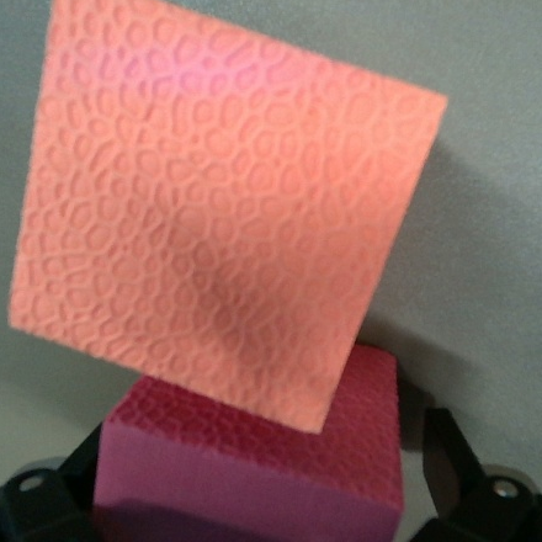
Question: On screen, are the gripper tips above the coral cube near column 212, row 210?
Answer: No

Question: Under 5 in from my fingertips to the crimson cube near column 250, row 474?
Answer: Yes

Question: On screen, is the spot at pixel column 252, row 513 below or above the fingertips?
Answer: Below

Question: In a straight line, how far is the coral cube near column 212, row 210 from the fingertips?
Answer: 11.4 cm

